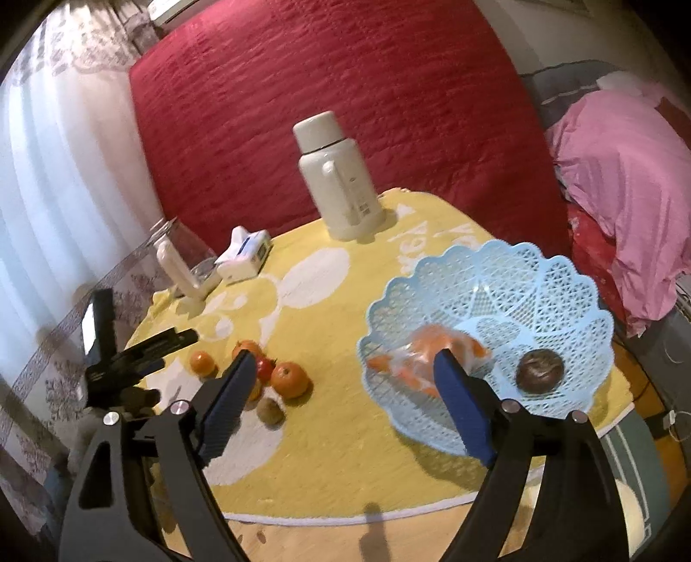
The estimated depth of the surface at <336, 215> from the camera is 500 mm.
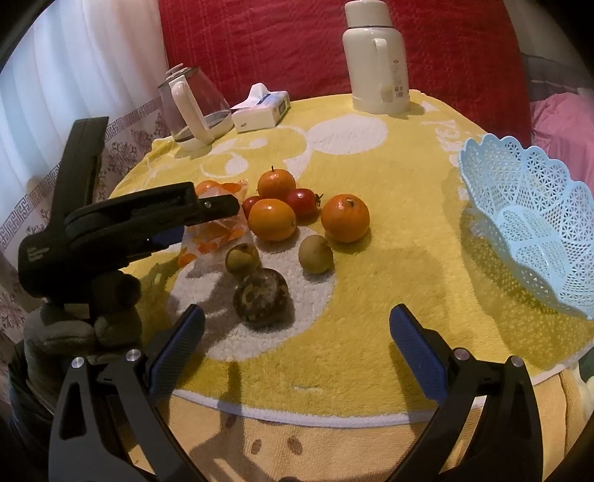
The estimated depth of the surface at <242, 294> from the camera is 151 mm.
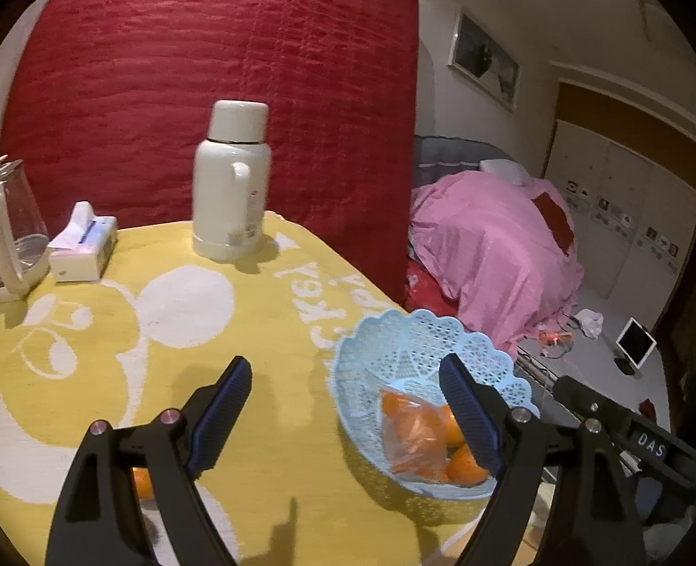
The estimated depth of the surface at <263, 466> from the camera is 184 mm.
